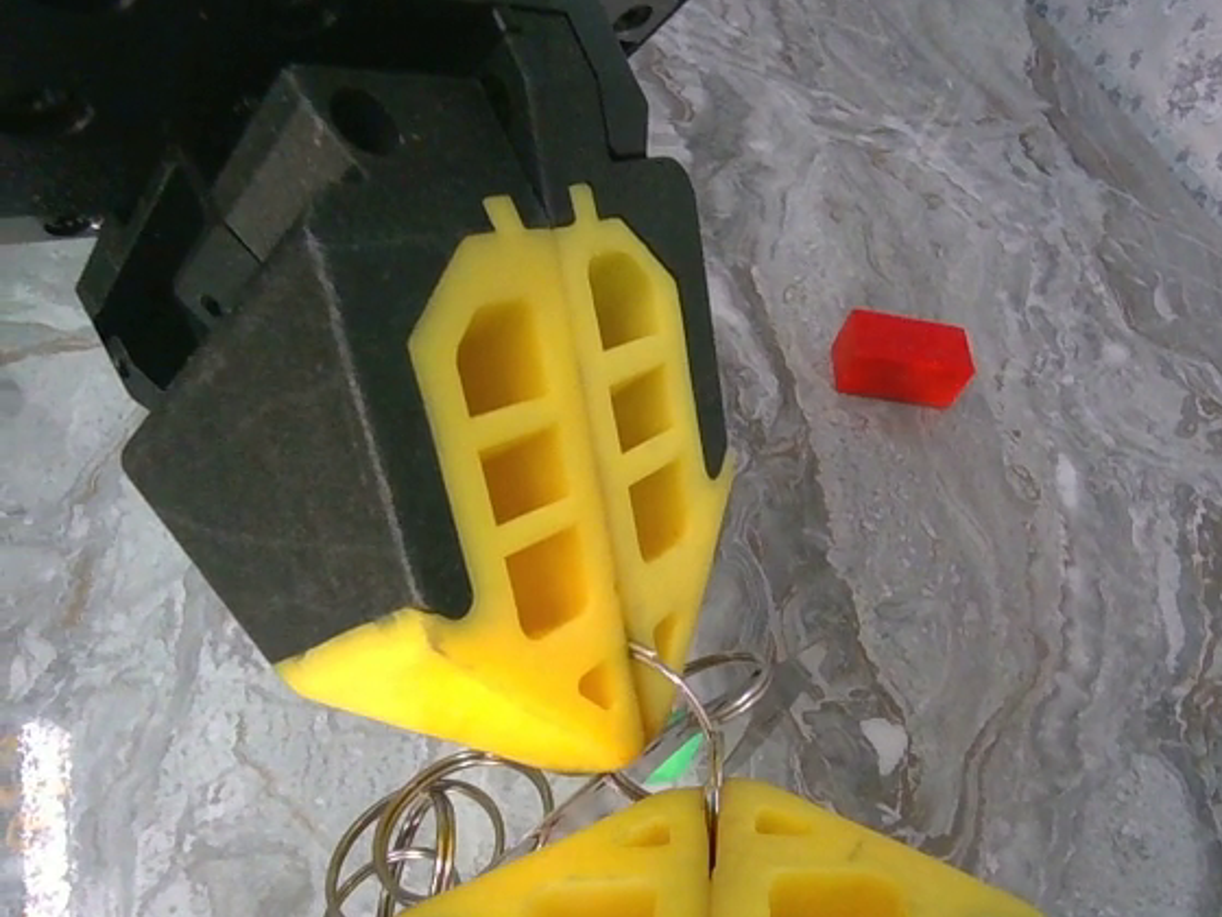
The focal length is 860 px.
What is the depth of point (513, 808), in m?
0.283
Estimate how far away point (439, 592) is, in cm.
7.6
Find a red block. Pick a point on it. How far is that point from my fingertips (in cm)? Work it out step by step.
Where the fingertips would meet: at (710, 830), depth: about 9.3 cm
Red block: at (895, 359), depth: about 39.5 cm
Forward = object depth - fingertip depth = 39.5 - 9.3 = 30.2 cm
Right of the fingertips: about 8.9 cm
Down from the fingertips: about -10.4 cm
Straight-line distance = sqrt(forward^2 + right^2 + down^2) = sqrt(30.2^2 + 8.9^2 + (-10.4)^2) = 33.2 cm
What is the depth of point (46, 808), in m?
0.251
